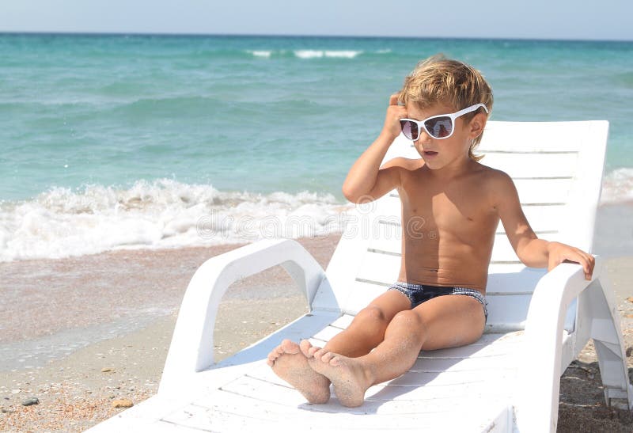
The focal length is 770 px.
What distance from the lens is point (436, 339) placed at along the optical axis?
2.54m

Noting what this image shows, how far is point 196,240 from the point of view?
254 inches

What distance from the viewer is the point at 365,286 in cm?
322

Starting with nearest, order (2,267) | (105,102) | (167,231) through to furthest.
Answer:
(2,267), (167,231), (105,102)

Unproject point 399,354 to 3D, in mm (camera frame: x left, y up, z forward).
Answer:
(-250, -416, 2320)

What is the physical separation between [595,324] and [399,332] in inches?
35.2

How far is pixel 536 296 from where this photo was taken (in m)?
2.21

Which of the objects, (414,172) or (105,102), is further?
(105,102)

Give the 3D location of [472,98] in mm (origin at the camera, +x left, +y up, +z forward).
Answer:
(-553, 417, 2719)

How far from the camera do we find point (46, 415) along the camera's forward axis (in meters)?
3.07

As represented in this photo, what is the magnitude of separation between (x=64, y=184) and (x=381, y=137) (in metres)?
6.20

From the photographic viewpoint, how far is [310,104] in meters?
13.9

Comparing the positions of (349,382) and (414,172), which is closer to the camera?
(349,382)

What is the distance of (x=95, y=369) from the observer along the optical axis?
11.7 feet

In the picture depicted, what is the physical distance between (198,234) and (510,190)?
4165 mm

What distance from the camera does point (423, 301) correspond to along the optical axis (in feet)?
9.05

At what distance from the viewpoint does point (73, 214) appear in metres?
7.24

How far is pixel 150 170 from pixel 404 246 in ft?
21.8

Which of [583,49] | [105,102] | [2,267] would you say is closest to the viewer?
[2,267]

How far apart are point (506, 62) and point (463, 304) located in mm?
25960

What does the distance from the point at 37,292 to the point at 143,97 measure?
956cm

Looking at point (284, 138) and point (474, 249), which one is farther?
point (284, 138)

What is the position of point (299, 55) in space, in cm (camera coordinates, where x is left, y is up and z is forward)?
(78, 739, 3519)
